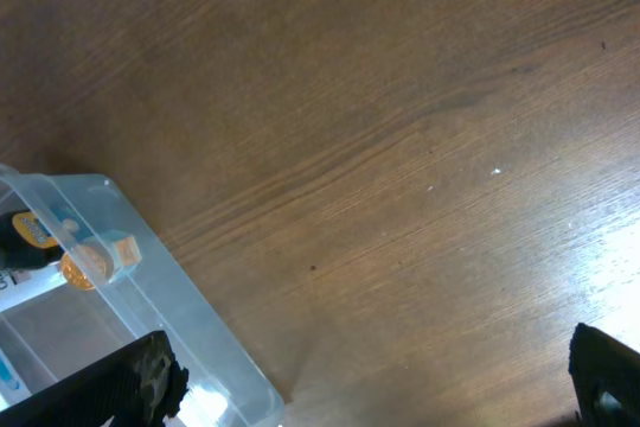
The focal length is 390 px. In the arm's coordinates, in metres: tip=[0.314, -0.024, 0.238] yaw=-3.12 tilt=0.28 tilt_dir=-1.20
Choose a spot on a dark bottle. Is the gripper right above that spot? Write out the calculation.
Dark bottle: at (19, 244)
Going straight down, the gripper lands at: (385, 204)
Offset right in the picture ~ -0.290 m
Offset up in the picture ~ -0.029 m
Picture right, in the arm's axes = (cos(yaw), sin(yaw)) = (cos(-3.12), sin(-3.12)) = (-1.000, -0.022)
Picture up, in the arm's axes = (-sin(yaw), cos(yaw)) = (0.022, -1.000)
Move = offset right * picture right + offset up * picture up = -0.290 * (-1.000, -0.022) + (-0.029) * (0.022, -1.000) = (0.289, 0.035) m
New position = tip + move = (0.314, -0.024) + (0.289, 0.035) = (0.603, 0.011) m
Length of the move = sqrt(0.289**2 + 0.035**2) = 0.291 m
Lined up (within 0.02 m)? 0.291 >= 0.02, so no
